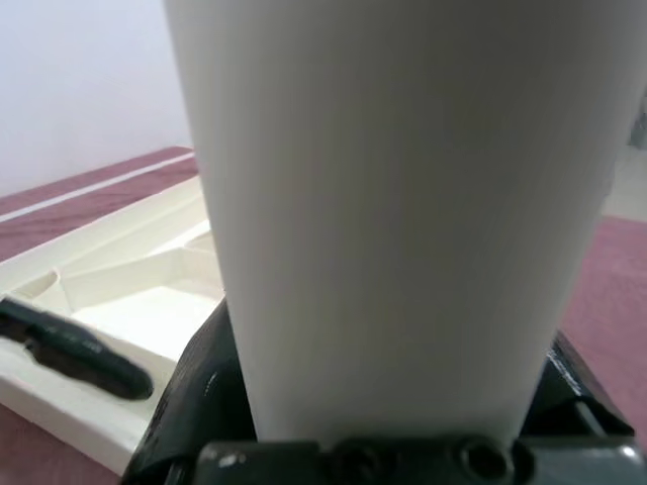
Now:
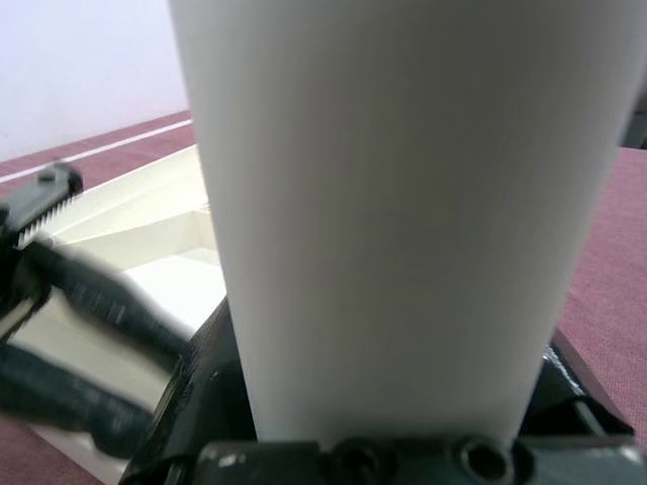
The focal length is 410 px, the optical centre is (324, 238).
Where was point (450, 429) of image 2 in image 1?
on the gripper
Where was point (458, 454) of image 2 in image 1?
on the gripper
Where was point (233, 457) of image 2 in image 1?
on the gripper
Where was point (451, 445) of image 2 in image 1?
on the gripper
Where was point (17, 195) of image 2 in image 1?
out of view
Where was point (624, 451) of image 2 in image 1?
on the gripper
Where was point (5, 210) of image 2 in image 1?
out of view
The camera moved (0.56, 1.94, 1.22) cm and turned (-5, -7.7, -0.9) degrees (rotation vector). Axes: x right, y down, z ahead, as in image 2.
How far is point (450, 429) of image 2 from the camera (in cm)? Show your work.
Match in image 1: it moves with the camera, so can't triangulate
Depth by eye ~ 6.7 cm
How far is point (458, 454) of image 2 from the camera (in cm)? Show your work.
Match in image 1: it moves with the camera, so can't triangulate
Depth by eye ~ 5.7 cm
